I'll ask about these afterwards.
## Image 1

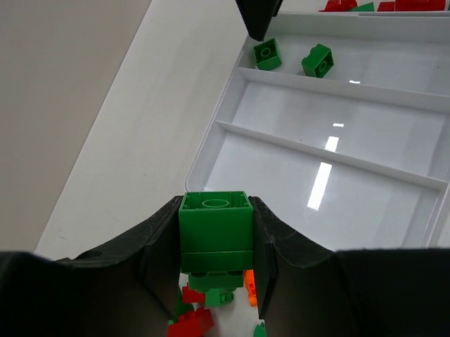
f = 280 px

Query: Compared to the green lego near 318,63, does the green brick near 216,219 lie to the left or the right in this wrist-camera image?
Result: left
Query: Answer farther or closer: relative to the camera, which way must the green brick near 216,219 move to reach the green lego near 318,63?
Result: farther
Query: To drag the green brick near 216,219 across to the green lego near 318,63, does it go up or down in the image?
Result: up
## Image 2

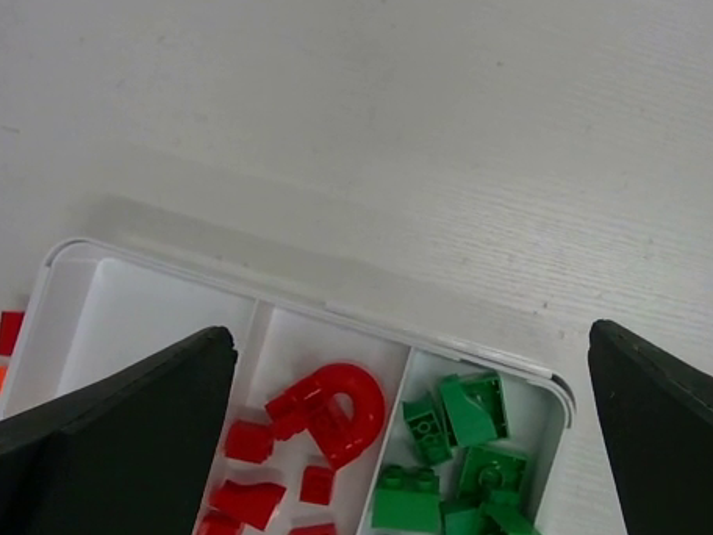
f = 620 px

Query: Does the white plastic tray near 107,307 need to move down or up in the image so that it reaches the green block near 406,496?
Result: down
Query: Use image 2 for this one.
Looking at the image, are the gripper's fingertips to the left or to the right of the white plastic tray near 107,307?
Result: right
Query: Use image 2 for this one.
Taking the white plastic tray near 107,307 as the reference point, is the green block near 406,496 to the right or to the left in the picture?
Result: right
